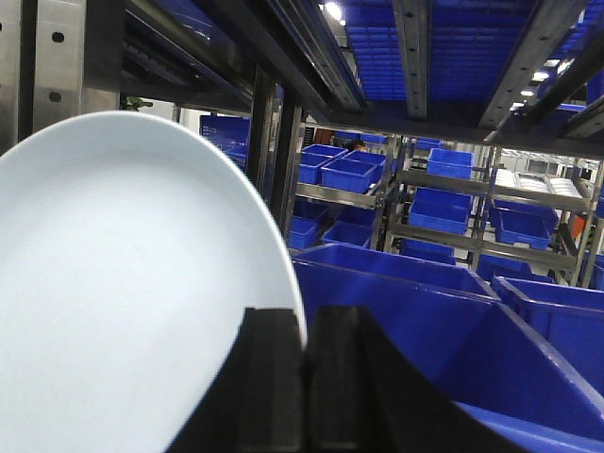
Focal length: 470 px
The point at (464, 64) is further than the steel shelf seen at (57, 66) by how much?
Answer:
The point at (464, 64) sits 39.8 centimeters further back.
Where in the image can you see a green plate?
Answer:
I can't tell, because I don't see any green plate.
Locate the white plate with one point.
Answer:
(124, 284)
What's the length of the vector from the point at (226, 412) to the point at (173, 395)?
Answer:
~10.6 centimeters
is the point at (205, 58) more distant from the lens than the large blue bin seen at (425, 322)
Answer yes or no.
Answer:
Yes
